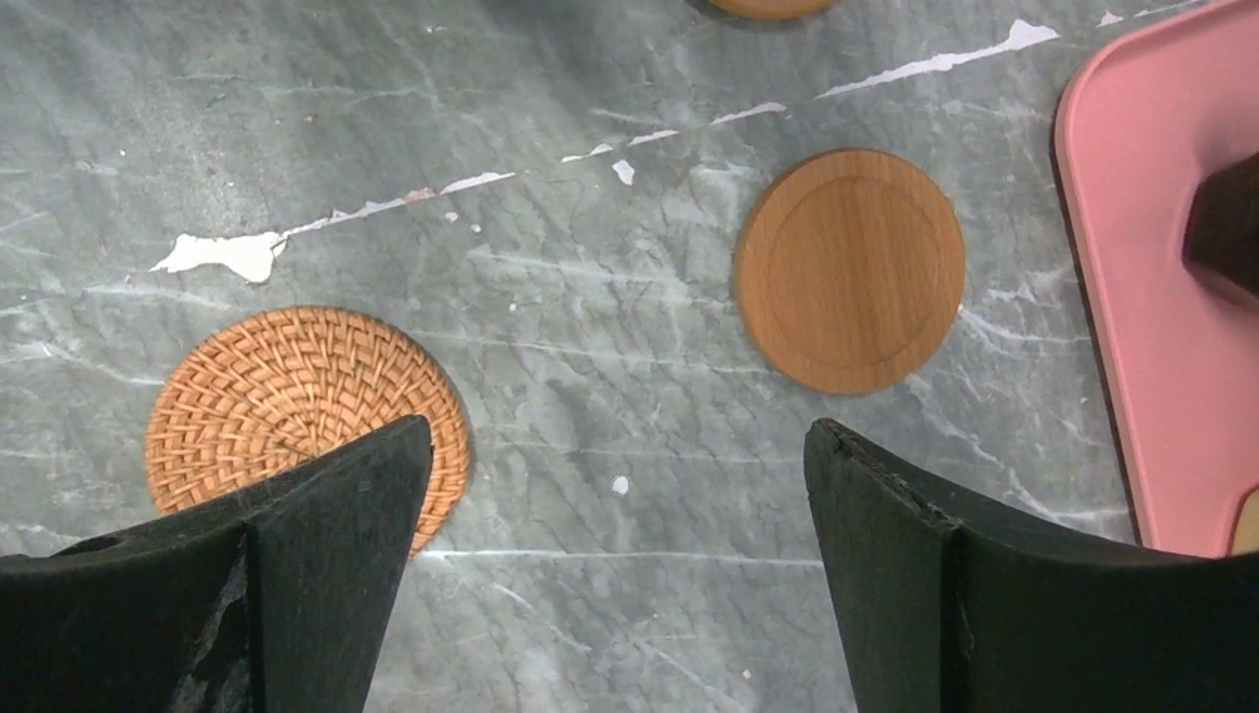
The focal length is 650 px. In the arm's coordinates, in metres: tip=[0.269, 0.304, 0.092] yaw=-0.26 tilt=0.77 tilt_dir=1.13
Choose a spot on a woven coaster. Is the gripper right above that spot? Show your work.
Woven coaster: at (308, 375)
Spot straight below the gripper: (586, 380)
Offset right in the image ≈ -0.092 m
Offset up in the image ≈ 0.006 m
Image right, in the arm's axes = (cos(yaw), sin(yaw)) = (cos(-0.26), sin(-0.26)) = (0.966, -0.257)
Image up, in the arm's axes = (-sin(yaw), cos(yaw)) = (0.257, 0.966)
Move = offset right × image right + offset up × image up = -0.092 × (0.966, -0.257) + 0.006 × (0.257, 0.966) = (-0.087, 0.029) m
Target = tip + move = (0.269, 0.304) + (-0.087, 0.029) = (0.182, 0.333) m
Length of the move = √((-0.087)² + 0.029²) = 0.092 m
Lined up (within 0.02 m)? 0.092 ≥ 0.02, so no
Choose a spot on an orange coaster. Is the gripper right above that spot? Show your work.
Orange coaster: at (849, 259)
Spot straight below the gripper: (586, 380)
Offset right in the image ≈ 0.096 m
Offset up in the image ≈ 0.043 m
Image right, in the arm's axes = (cos(yaw), sin(yaw)) = (cos(-0.26), sin(-0.26)) = (0.966, -0.257)
Image up, in the arm's axes = (-sin(yaw), cos(yaw)) = (0.257, 0.966)
Move = offset right × image right + offset up × image up = 0.096 × (0.966, -0.257) + 0.043 × (0.257, 0.966) = (0.104, 0.017) m
Target = tip + move = (0.269, 0.304) + (0.104, 0.017) = (0.373, 0.321) m
Length of the move = √(0.104² + 0.017²) = 0.105 m
Lined up (within 0.02 m)? 0.105 ≥ 0.02, so no
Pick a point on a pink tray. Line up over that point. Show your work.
Pink tray: at (1160, 100)
Spot straight below the gripper: (586, 380)
Offset right in the image ≈ 0.227 m
Offset up in the image ≈ 0.106 m
Image right, in the arm's axes = (cos(yaw), sin(yaw)) = (cos(-0.26), sin(-0.26)) = (0.966, -0.257)
Image up, in the arm's axes = (-sin(yaw), cos(yaw)) = (0.257, 0.966)
Move = offset right × image right + offset up × image up = 0.227 × (0.966, -0.257) + 0.106 × (0.257, 0.966) = (0.247, 0.044) m
Target = tip + move = (0.269, 0.304) + (0.247, 0.044) = (0.516, 0.348) m
Length of the move = √(0.247² + 0.044²) = 0.251 m
Lined up to begin with (within 0.02 m)? 0.251 ≥ 0.02, so no
